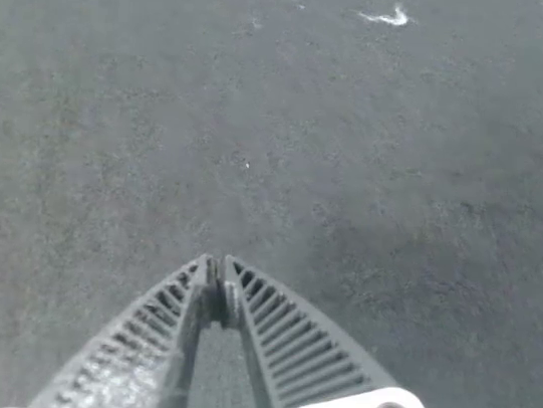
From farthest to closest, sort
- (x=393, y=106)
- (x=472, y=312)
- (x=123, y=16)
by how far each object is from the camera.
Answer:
(x=123, y=16) > (x=393, y=106) > (x=472, y=312)

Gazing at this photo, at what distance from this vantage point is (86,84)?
0.229 metres

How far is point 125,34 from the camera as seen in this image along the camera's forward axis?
240 millimetres

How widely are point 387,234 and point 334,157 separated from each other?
4.2 centimetres

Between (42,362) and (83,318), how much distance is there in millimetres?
22

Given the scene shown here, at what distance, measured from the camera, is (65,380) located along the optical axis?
0.084m

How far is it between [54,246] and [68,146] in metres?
0.050

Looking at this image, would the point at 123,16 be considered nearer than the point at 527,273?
No

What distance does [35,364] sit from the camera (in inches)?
6.92

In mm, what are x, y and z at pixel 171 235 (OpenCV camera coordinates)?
(-43, 14, 195)

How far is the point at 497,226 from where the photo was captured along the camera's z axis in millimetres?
193

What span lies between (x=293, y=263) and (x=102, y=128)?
0.372 ft

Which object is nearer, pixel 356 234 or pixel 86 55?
pixel 356 234

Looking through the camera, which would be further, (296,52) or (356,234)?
(296,52)

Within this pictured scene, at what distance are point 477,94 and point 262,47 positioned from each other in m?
0.105

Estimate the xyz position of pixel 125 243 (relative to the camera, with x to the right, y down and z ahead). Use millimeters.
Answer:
(-63, 17, 195)

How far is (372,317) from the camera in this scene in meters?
0.180

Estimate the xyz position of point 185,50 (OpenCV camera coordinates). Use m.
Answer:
(-0.045, -0.079, 0.235)

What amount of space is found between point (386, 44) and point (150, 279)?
16.0 cm

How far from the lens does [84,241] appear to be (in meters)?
0.196

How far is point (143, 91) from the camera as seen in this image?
0.226 m

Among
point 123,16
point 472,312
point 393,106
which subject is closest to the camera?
point 472,312

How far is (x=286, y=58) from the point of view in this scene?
0.755 ft
